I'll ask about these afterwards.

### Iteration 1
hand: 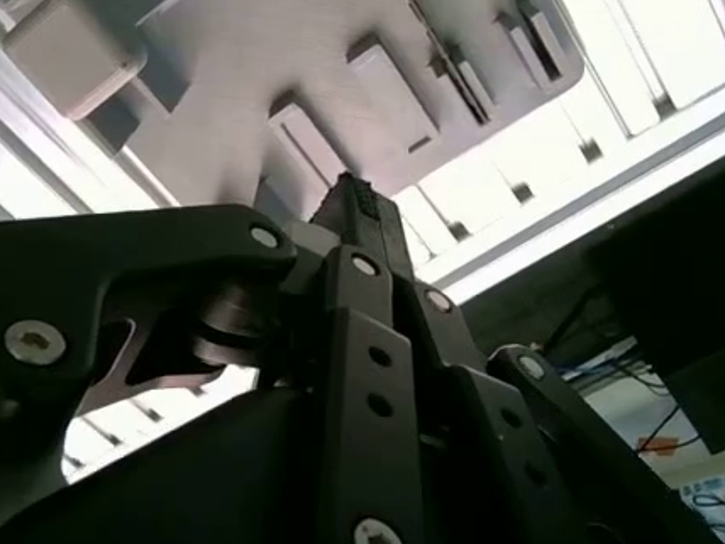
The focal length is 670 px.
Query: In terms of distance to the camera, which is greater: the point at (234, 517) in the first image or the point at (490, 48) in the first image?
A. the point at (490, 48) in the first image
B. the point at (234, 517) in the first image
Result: A

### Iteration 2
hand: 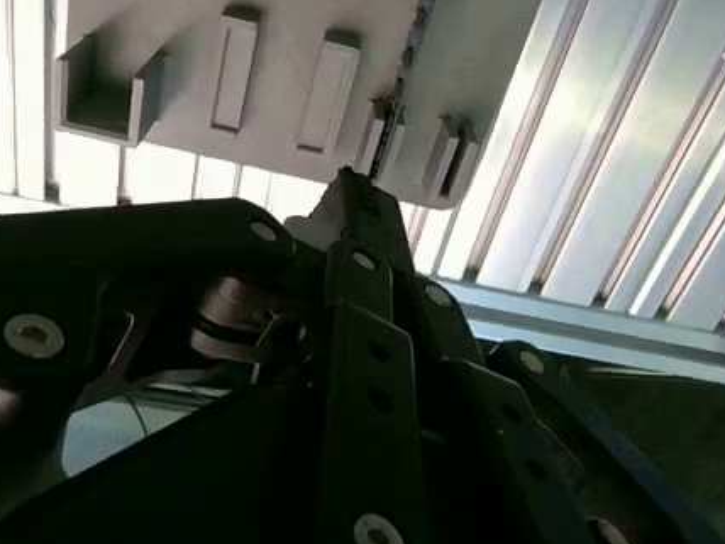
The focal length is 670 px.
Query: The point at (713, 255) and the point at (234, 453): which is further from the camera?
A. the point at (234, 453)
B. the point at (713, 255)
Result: B
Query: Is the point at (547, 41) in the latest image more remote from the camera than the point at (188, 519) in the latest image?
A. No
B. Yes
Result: B
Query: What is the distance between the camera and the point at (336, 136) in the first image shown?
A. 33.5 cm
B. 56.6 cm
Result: A
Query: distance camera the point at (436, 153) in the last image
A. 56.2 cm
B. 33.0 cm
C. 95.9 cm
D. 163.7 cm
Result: B
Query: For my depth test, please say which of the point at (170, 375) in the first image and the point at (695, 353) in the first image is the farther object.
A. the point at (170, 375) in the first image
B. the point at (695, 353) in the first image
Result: B
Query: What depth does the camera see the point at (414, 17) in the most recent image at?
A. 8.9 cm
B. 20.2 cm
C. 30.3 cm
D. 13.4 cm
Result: C
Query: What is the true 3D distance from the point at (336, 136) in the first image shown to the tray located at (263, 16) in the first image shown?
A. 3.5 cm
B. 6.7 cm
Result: B
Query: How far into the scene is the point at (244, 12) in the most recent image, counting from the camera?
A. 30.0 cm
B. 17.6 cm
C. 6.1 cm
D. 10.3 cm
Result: A
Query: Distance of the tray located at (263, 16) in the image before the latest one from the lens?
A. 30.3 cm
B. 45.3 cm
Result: A
